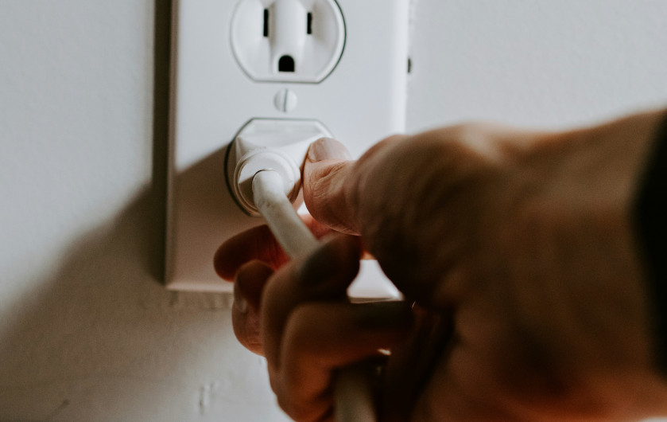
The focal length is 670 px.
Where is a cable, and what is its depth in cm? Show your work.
Pixel: (281, 214)
Edges: (257, 173), (304, 254)
Size in pixels = √((304 - 257)² + (254 - 173)²) = 94 px
Physical size ≈ 2.2 cm
Depth = focal length × physical size / size in pixels = 670 × 2.2 / 94 = 15.7 cm
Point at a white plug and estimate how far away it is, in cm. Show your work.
Pixel: (269, 156)
Edges: (230, 190), (316, 120)
Size in pixels = √((316 - 230)² + (190 - 120)²) = 111 px
Physical size ≈ 3.3 cm
Depth = focal length × physical size / size in pixels = 670 × 3.3 / 111 = 19.9 cm
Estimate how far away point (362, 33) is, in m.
0.21
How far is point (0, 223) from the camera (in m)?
0.21
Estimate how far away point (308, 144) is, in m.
0.20
